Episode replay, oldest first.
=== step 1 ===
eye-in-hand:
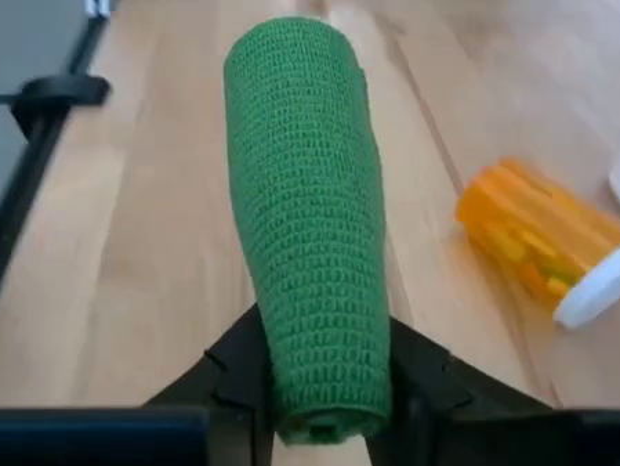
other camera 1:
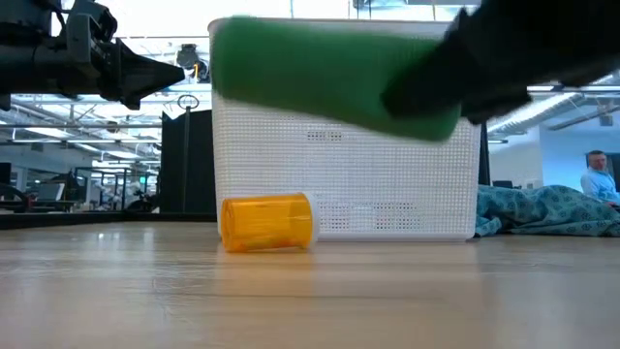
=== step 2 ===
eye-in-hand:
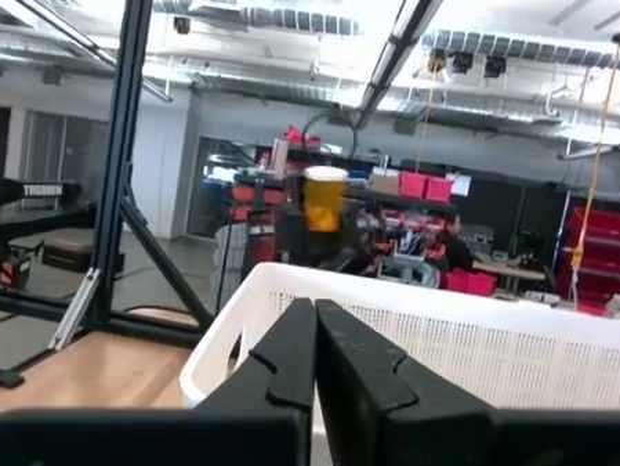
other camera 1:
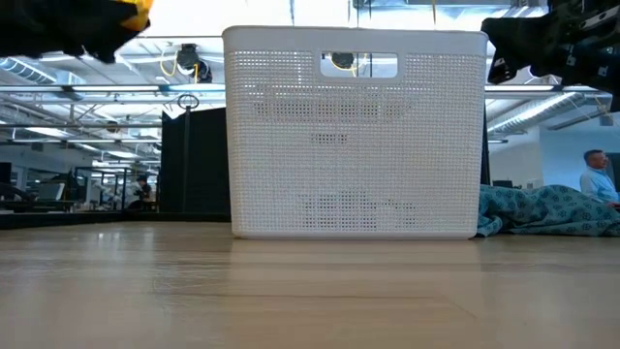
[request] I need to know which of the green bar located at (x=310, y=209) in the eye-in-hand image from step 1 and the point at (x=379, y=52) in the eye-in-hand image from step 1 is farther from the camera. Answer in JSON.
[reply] {"value": "point at (x=379, y=52) in the eye-in-hand image from step 1"}
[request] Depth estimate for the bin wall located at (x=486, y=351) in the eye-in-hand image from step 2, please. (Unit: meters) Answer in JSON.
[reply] {"value_m": 0.42}
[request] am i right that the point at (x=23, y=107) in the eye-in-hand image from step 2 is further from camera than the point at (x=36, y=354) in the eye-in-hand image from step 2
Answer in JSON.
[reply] {"value": true}
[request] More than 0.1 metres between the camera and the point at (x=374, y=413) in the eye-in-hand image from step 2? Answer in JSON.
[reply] {"value": false}
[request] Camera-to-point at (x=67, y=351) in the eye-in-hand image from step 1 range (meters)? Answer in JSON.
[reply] {"value_m": 0.18}
